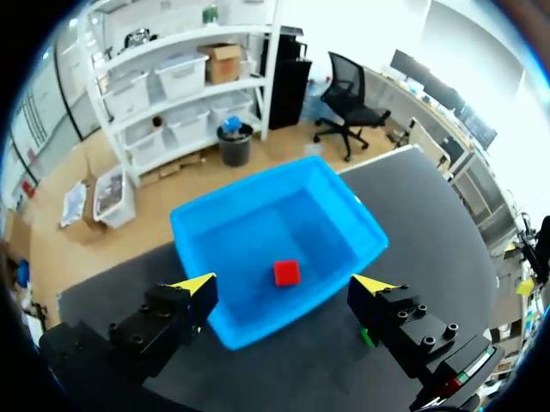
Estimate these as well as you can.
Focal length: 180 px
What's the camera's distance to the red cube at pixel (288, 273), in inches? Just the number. 8.4
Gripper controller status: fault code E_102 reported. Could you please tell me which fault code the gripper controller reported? The gripper controller reported fault code E_102.
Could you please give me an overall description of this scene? A dark two-jawed gripper with yellow tips is held above a dark table, where a blue bin contains a small red cube. Behind the table is a room with a light wood-coloured floor, white shelves holding containers, an office chair and a desk with monitors.
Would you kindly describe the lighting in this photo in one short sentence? The scene is brightly lit, with some washed-out white areas in the background.
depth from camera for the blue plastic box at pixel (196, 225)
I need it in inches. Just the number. 8.8
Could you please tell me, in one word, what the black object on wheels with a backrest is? Chair
